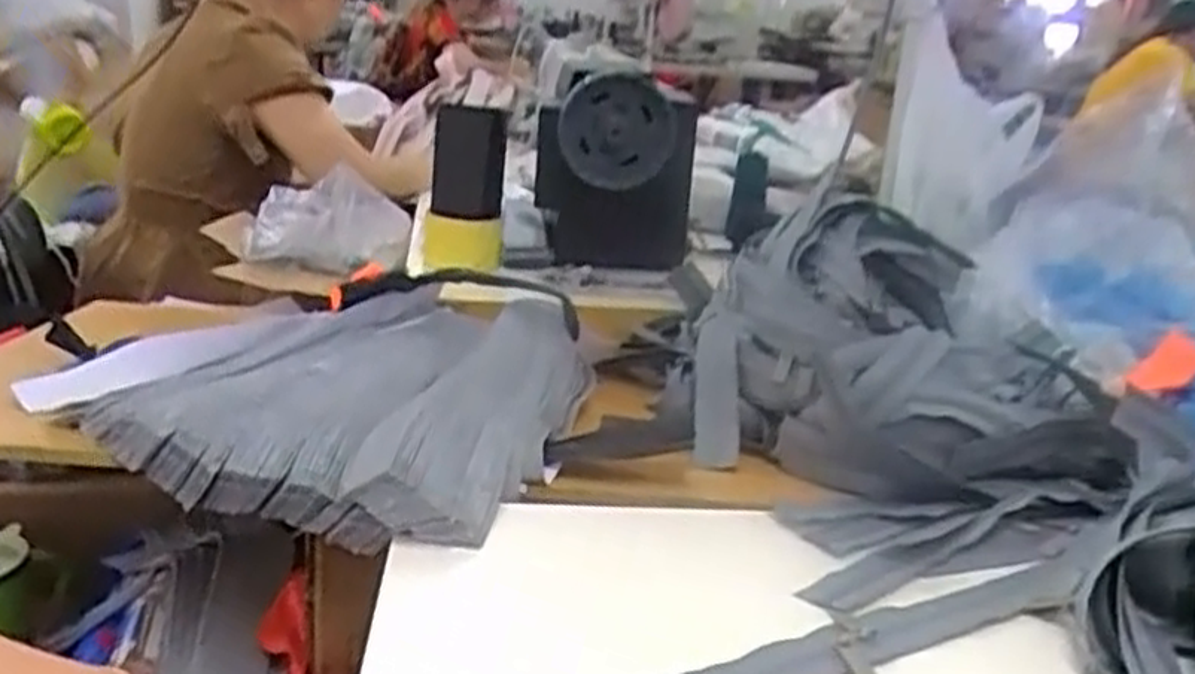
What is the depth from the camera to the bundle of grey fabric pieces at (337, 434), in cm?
76.5
